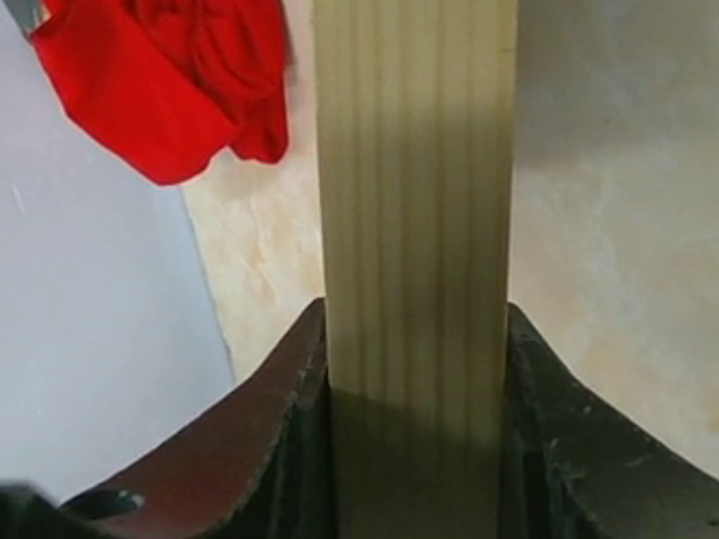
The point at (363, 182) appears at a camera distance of 0.10 m.
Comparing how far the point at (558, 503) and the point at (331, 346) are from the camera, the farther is the point at (331, 346).
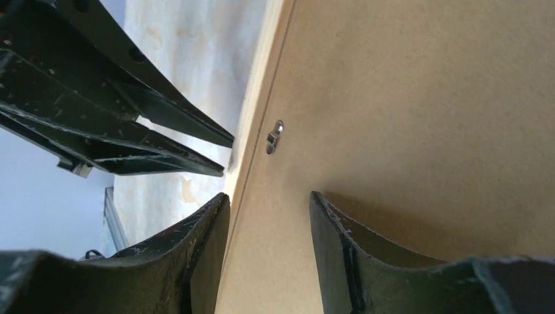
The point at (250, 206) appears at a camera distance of 0.20 m.
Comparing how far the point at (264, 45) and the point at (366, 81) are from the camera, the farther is the point at (264, 45).
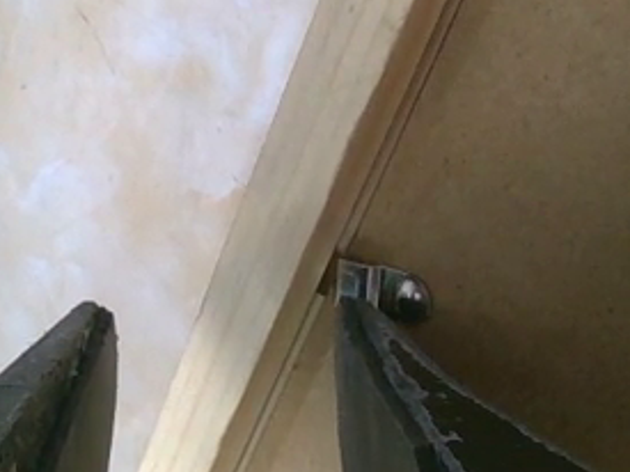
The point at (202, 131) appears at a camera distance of 0.19 m.
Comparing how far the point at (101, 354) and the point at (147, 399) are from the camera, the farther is the point at (147, 399).
